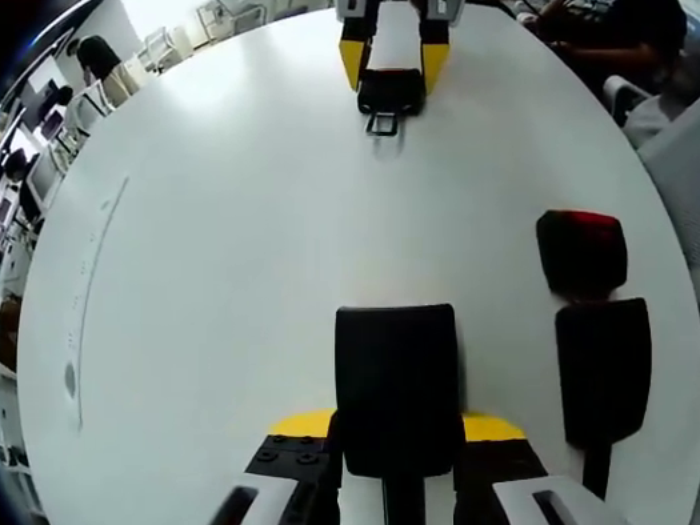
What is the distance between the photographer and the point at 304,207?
17.6 centimetres

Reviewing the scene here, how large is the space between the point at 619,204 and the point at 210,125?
383 mm

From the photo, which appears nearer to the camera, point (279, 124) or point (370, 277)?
point (370, 277)

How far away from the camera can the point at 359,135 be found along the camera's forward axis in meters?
0.19

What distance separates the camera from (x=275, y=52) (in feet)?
1.03

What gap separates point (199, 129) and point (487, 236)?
0.990ft

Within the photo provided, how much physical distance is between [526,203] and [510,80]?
0.16m

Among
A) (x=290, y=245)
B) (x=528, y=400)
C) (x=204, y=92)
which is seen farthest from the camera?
(x=204, y=92)

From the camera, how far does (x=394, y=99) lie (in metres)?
0.18

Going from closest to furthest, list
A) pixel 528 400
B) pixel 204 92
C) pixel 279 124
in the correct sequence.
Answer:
pixel 528 400 < pixel 279 124 < pixel 204 92

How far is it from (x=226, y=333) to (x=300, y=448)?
0.323ft

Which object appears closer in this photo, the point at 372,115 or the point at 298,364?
the point at 298,364

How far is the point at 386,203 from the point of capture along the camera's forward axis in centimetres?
16.5

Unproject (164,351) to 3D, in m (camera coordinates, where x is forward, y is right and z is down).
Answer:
(0.158, -0.130, 0.057)

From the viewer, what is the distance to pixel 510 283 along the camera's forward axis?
0.13 metres

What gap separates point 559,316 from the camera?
110 millimetres

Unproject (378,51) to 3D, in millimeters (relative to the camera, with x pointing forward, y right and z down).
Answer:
(258, 21, -244)

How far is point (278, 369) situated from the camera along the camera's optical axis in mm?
138

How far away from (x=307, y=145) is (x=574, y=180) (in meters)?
0.20

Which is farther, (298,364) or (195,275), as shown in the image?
(195,275)

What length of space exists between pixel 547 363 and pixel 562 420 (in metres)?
0.03

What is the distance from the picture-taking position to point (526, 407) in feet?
0.34

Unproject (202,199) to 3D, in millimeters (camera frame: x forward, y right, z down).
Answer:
(203, -121, -52)
